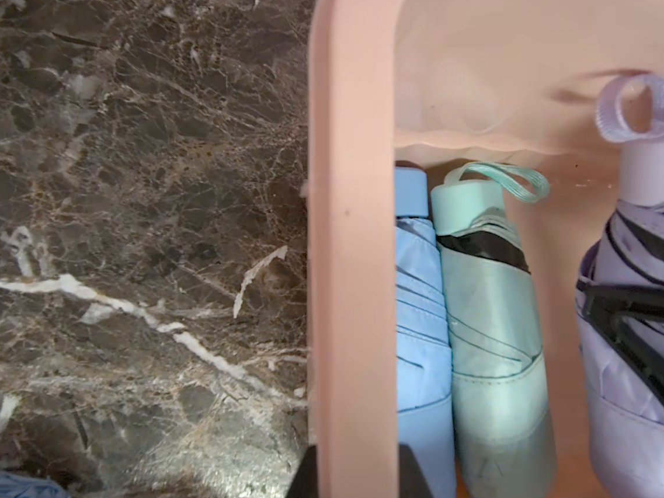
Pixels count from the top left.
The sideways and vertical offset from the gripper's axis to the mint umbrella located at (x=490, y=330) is 5.8 cm to the right and 2.3 cm down.
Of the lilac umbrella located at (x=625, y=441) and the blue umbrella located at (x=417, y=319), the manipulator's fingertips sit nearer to the blue umbrella.
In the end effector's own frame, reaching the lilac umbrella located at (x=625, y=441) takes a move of 10.3 cm to the right, 4.5 cm down and 4.1 cm forward.
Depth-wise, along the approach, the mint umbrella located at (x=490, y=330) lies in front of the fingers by 7.7 cm.
